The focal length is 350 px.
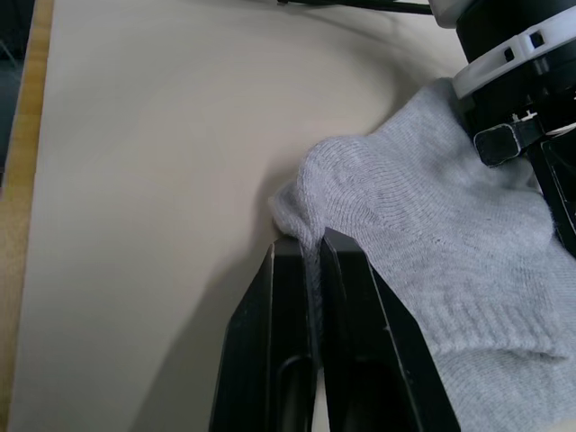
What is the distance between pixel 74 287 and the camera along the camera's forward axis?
0.08 metres

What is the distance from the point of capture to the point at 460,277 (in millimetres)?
105

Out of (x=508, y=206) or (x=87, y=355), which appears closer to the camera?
(x=87, y=355)

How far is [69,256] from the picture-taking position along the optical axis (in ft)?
0.27

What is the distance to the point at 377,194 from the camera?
11.6 cm

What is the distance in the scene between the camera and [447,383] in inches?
3.39

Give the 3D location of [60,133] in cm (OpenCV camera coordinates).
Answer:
(-6.4, -2.2, 10.0)

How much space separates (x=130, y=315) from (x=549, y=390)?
110 mm

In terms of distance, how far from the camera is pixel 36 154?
96mm

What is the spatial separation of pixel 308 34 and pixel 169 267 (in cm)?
13.9

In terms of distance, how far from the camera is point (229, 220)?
3.93 inches

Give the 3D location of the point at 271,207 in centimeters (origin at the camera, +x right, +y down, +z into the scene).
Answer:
(-0.5, -0.1, 10.4)

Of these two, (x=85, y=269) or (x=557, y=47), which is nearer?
(x=85, y=269)

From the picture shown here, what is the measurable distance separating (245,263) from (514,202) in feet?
0.37

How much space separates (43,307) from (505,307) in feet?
0.39

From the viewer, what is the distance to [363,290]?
0.07m

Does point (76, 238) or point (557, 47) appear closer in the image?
point (76, 238)

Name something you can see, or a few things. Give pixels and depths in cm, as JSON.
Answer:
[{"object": "socks", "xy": [431, 234], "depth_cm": 11.5}]
